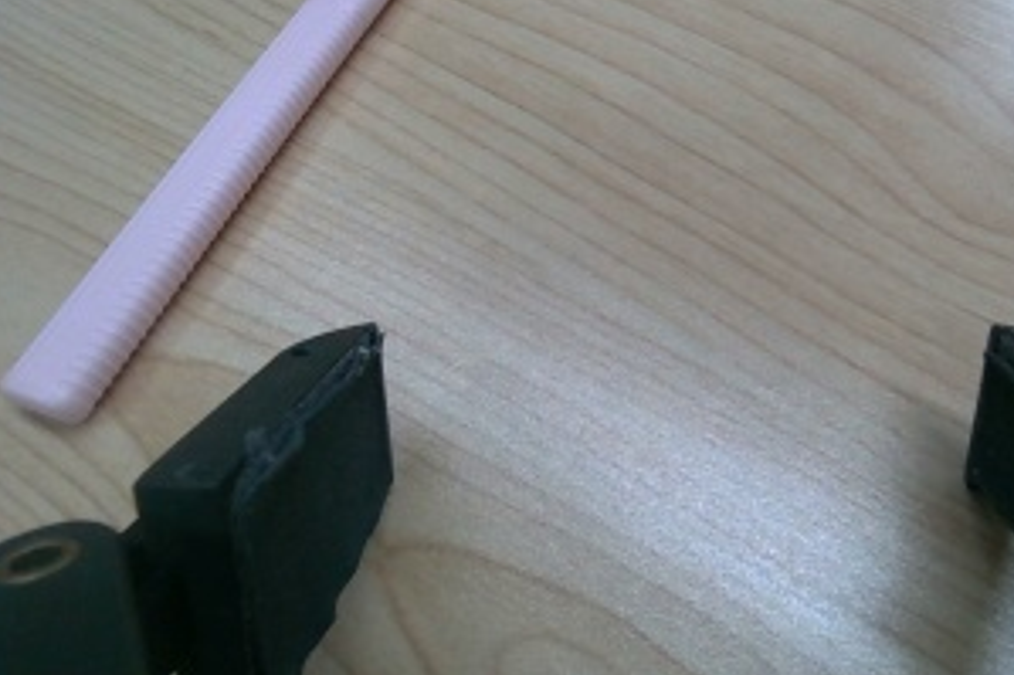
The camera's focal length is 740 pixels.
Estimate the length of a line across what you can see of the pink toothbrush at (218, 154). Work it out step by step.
Physical size ≈ 1.1 cm
Edge pixels: (199, 139), (252, 180)
Size in pixels = sqrt((252 - 199)^2 + (180 - 139)^2) = 67 px
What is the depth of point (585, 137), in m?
0.134
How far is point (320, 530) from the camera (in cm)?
7.1
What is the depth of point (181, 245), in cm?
11.5
